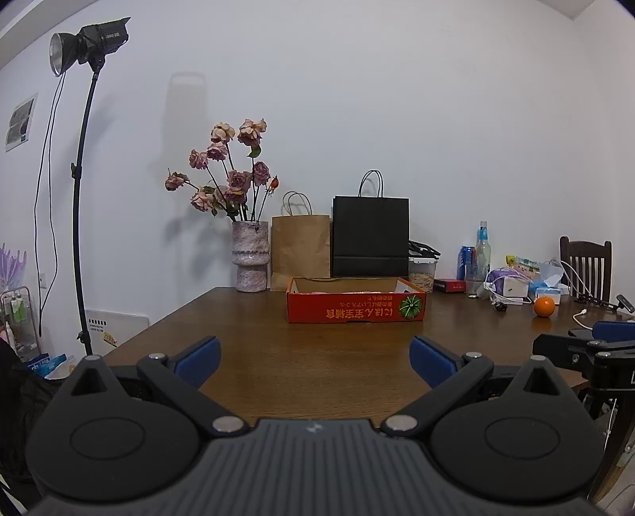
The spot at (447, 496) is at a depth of 1.3 in.
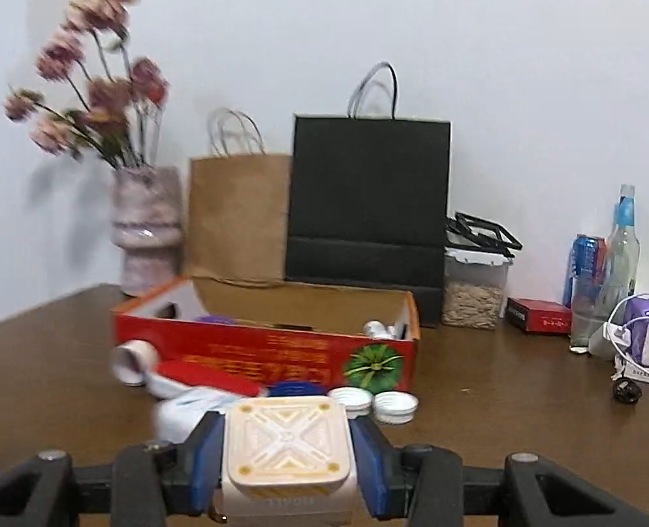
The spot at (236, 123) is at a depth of 34.9 in.
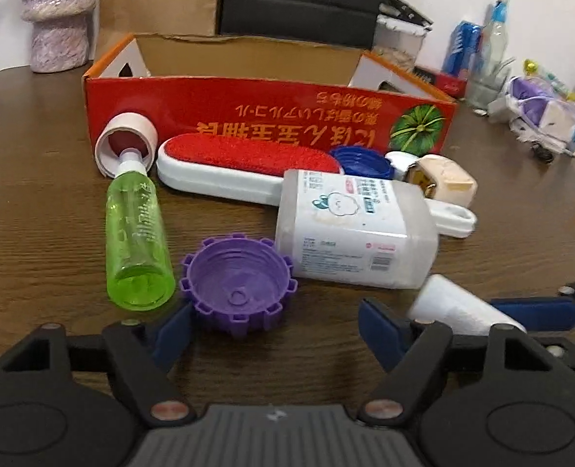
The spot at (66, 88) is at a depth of 15.9 in.
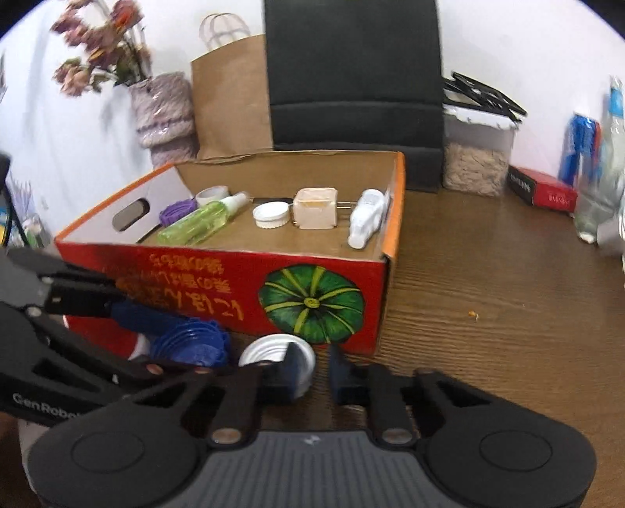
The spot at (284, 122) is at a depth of 15.5 in.
